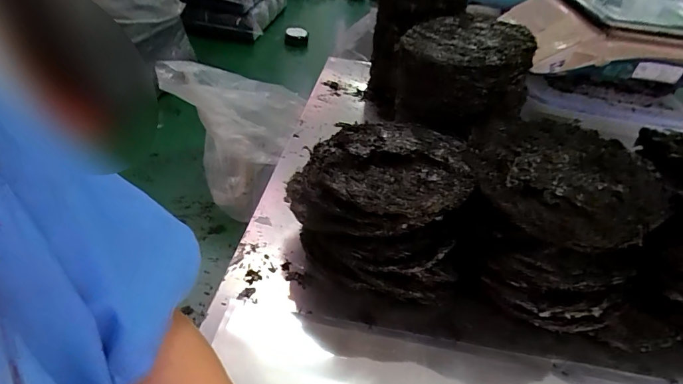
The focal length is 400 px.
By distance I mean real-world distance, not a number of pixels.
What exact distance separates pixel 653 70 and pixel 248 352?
2.599ft

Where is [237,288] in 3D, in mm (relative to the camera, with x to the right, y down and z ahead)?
(-135, 126, 523)

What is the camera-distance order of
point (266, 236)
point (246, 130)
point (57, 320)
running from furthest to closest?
point (246, 130) → point (266, 236) → point (57, 320)

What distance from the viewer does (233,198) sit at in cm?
149.0

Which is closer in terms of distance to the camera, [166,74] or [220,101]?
[220,101]

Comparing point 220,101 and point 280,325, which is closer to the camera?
point 280,325

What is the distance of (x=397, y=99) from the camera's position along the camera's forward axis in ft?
2.241

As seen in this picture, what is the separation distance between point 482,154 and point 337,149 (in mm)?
175

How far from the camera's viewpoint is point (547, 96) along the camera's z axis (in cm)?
71.9

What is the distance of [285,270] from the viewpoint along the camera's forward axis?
1.803 feet

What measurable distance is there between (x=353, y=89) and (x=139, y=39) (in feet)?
5.927

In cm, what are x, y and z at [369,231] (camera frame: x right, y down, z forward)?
(3.3, 4.6, 46.3)

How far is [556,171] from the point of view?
0.435 m

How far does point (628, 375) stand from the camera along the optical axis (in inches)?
18.91

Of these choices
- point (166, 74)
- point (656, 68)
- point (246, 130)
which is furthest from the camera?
point (166, 74)

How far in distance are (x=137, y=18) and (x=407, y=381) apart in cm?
250.7

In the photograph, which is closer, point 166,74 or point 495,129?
point 495,129

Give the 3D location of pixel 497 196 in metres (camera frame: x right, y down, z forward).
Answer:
(0.166, 0.005, 0.430)

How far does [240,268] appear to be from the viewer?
0.547 meters

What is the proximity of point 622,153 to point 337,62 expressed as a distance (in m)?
0.784

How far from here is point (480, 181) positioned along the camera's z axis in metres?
0.450

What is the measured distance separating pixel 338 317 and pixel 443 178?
0.212 metres

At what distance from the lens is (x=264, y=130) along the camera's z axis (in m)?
1.396
